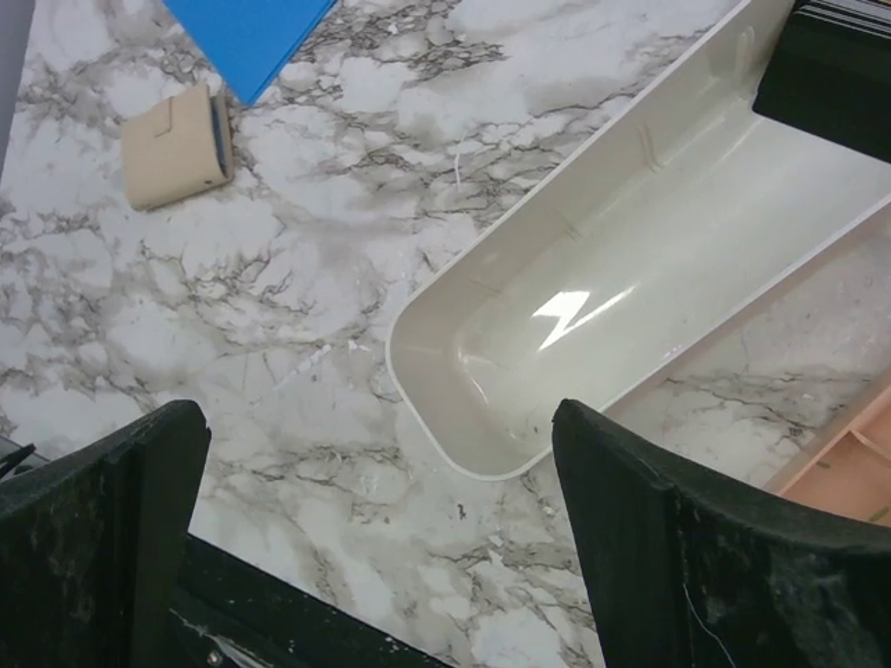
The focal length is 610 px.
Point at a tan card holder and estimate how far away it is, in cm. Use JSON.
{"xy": [174, 142], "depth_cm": 48.3}
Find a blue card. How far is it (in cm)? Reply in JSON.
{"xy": [248, 34], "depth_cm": 48.0}
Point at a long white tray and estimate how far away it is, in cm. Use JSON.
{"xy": [703, 198], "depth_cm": 31.8}
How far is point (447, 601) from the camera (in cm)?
37.0
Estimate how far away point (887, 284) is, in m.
0.28
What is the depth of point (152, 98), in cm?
53.4
